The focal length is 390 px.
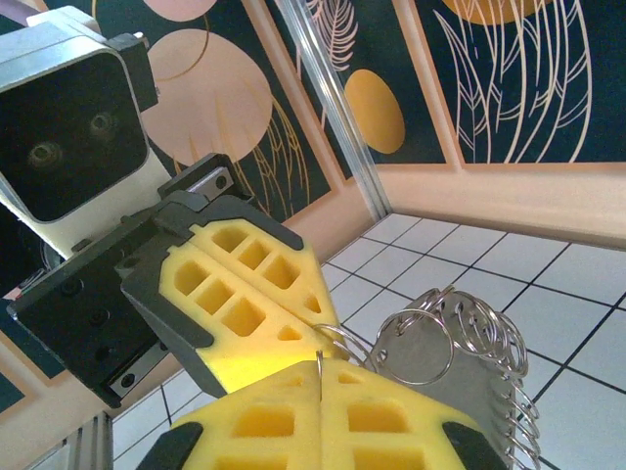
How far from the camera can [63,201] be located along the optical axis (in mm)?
112

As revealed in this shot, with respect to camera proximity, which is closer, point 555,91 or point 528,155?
point 555,91

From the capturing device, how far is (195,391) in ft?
2.139

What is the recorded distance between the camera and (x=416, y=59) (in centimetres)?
62.0

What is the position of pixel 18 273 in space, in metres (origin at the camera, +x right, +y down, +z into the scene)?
(-0.160, 0.019, 0.208)

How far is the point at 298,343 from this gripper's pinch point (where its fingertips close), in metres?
0.017

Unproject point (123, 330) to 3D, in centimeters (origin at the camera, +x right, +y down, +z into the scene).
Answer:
(-7.1, 3.4, 14.4)

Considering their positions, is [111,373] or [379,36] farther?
[379,36]

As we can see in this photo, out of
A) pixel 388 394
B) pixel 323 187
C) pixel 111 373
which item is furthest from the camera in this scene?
pixel 323 187

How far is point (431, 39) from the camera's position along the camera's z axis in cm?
57.7

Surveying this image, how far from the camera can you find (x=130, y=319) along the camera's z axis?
14.5 cm

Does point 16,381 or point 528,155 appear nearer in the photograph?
point 528,155

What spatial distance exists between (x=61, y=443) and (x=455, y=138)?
0.886 meters

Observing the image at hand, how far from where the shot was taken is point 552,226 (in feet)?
1.945

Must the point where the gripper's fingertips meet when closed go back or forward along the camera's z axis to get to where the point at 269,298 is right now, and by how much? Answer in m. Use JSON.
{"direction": "forward", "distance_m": 0.023}

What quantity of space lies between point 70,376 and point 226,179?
71.1 cm

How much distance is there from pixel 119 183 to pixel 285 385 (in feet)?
0.330

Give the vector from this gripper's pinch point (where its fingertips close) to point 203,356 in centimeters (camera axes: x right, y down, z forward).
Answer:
(-3.2, -0.2, 1.2)

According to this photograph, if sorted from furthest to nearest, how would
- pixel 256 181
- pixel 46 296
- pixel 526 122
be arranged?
pixel 256 181 > pixel 526 122 > pixel 46 296

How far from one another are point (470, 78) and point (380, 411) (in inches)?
23.61

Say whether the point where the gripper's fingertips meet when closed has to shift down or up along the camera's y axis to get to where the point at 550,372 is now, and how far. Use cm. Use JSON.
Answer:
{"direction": "down", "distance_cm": 10.5}

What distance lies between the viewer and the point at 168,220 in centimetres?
13.7

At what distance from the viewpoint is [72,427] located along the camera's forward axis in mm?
709

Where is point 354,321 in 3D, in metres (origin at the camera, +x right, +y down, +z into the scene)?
(0.067, 0.132, 0.621)

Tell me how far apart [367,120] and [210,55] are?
0.336 metres

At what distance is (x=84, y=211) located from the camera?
0.132 metres

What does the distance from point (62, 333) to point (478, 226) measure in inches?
28.43
